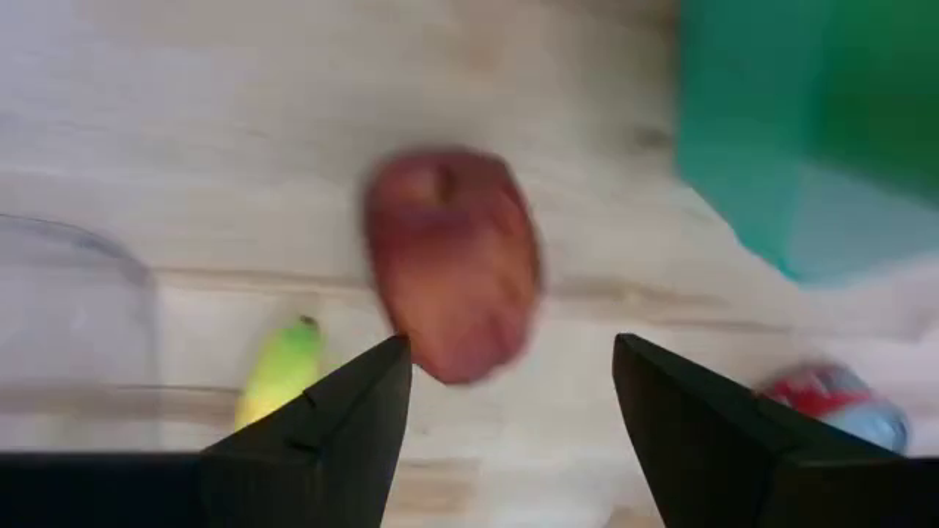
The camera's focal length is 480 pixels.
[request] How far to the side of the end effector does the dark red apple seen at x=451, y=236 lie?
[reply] left: 1.7 cm
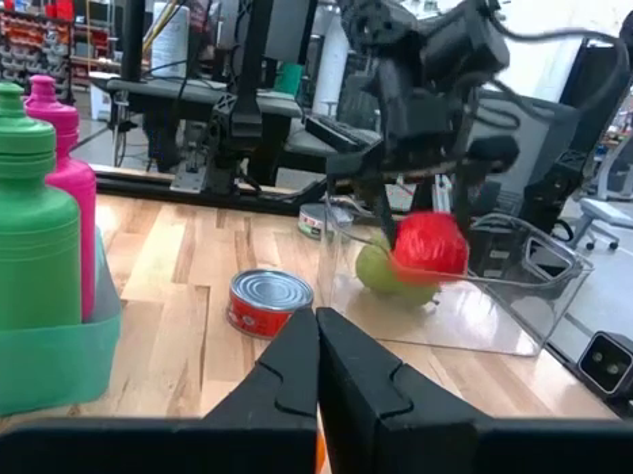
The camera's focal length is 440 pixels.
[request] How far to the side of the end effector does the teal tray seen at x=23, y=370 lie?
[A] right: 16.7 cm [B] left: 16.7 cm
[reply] [B] left: 16.7 cm
